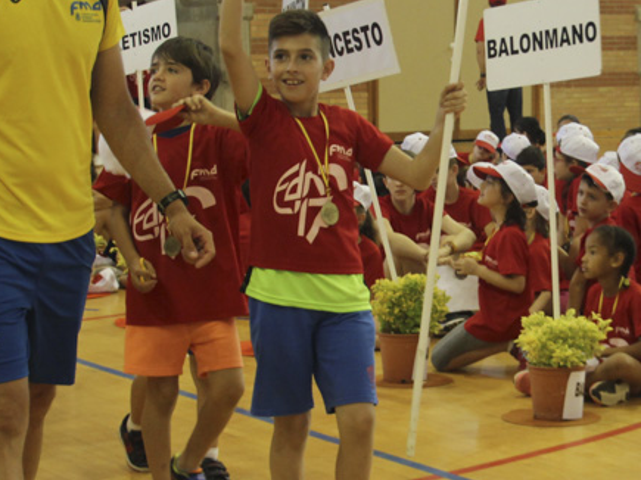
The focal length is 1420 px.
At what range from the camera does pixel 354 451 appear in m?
4.63

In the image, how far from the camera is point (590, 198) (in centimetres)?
805

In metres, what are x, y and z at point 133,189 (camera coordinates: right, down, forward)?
(-0.72, -0.20, 5.50)

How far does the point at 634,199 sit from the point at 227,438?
293cm

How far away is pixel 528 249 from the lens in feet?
26.7

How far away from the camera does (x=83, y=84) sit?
3.92m

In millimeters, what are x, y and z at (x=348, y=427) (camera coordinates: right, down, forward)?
(92, 601, 4608)

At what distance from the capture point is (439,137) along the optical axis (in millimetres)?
4872

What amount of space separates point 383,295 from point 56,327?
13.2 feet

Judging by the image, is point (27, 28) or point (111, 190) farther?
point (111, 190)

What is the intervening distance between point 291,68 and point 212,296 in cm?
102

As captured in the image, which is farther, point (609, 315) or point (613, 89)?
point (613, 89)

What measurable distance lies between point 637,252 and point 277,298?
415 cm

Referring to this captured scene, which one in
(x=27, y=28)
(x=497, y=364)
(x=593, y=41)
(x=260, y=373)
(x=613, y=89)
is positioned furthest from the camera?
(x=613, y=89)

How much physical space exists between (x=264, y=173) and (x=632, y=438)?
2.85 meters

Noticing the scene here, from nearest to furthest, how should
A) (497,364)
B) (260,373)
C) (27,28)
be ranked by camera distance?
(27,28) < (260,373) < (497,364)

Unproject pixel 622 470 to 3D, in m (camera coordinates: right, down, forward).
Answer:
(1.30, 0.99, 6.15)

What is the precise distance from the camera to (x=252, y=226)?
187 inches

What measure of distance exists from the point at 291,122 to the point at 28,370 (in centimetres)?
129

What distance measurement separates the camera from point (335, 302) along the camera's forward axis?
15.3 feet

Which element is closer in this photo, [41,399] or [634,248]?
[41,399]

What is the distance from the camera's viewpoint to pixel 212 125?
17.2 feet

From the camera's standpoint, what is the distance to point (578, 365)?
6.95 metres
